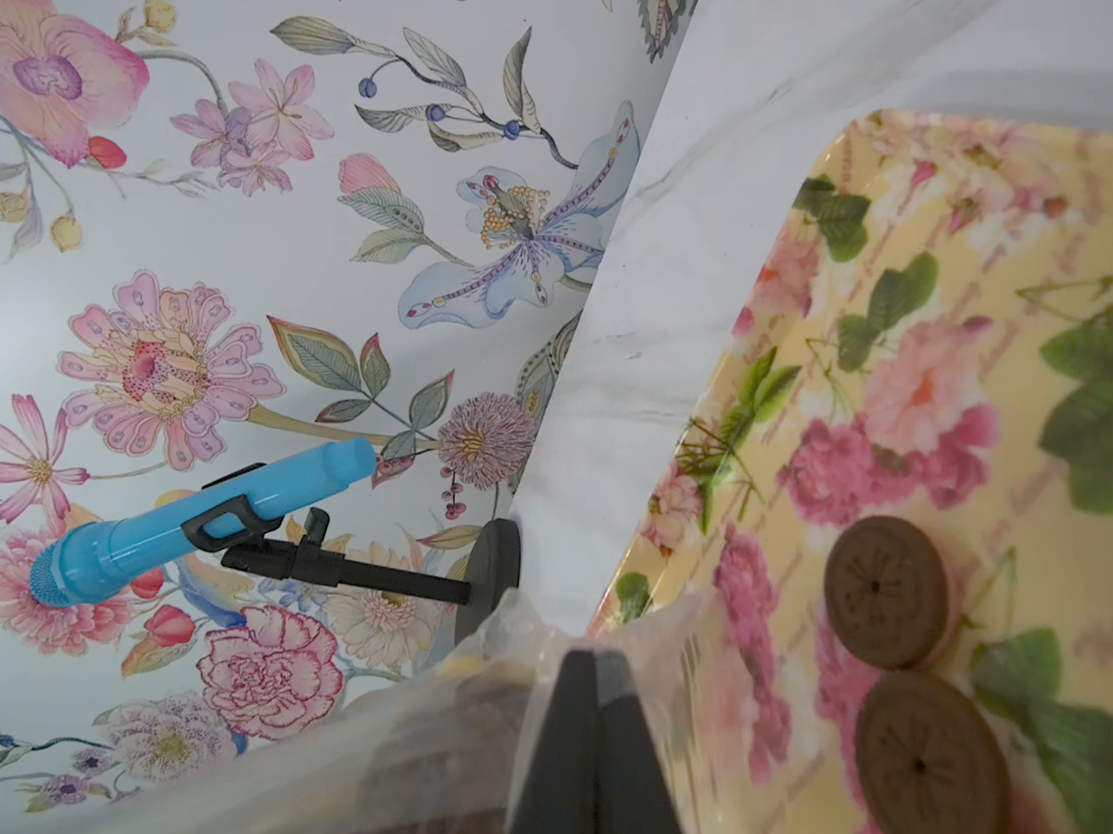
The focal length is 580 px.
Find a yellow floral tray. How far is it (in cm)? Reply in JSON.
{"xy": [1097, 349], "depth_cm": 10.8}
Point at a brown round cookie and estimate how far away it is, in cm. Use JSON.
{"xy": [929, 755], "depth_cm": 10.8}
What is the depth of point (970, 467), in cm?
12.5
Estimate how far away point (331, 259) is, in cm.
44.9
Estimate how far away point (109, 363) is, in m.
0.442
